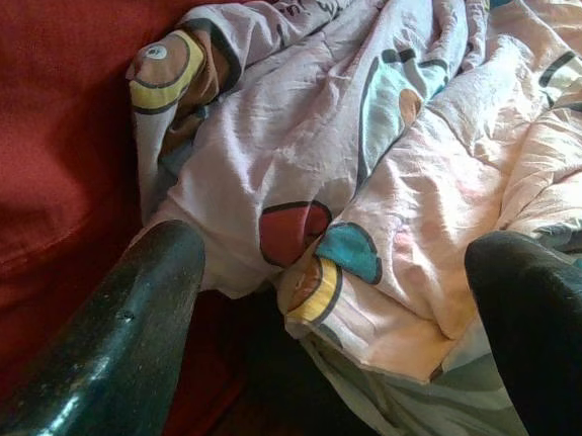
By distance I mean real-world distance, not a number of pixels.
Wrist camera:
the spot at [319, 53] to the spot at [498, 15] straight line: 378mm
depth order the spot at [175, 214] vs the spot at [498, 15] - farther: the spot at [498, 15]
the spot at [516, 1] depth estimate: 553mm
